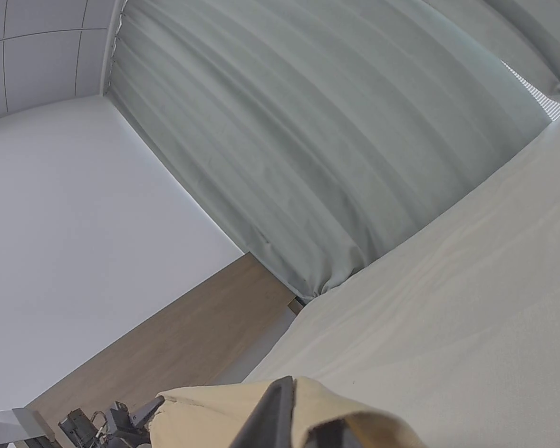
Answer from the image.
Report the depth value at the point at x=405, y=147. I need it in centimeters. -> 83.3 centimeters
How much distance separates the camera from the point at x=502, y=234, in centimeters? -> 35.0 centimeters
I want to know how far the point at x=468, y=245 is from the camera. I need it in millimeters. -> 437 millimeters
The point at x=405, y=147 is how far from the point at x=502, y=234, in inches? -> 22.5 inches
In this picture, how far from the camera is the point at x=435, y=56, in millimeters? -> 651 millimeters
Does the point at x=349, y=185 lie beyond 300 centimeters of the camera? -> No
